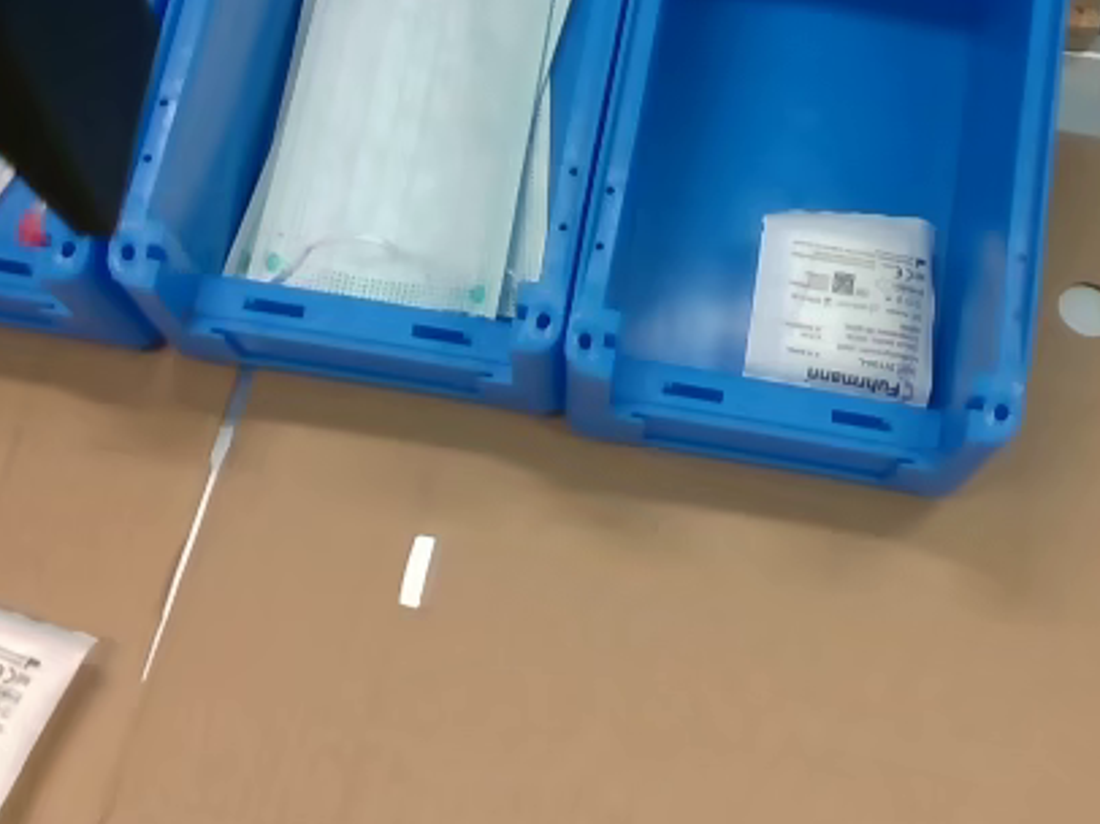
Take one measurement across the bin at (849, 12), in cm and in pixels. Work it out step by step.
Physical size ≈ 14.8 cm
Opposite edges: (616, 93), (1049, 163)
Apparent size = √((1049 - 616)² + (163 - 93)²) = 439 px
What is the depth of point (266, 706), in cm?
58.0
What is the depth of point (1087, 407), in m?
0.659
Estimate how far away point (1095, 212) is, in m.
0.706
